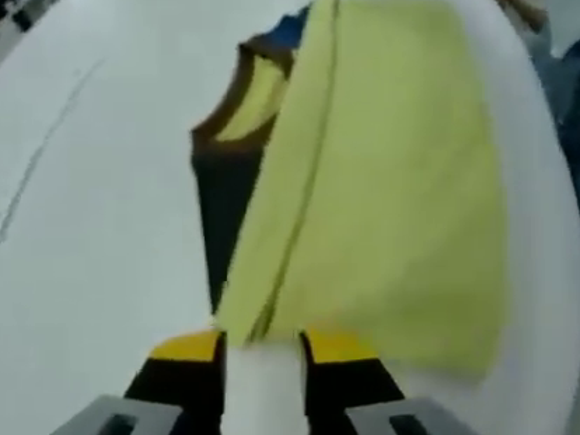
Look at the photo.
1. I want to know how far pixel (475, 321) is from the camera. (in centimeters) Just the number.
15.2
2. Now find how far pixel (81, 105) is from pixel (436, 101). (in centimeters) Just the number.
37.7
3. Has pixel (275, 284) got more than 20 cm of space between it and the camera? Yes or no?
No
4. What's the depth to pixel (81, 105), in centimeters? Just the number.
27.2
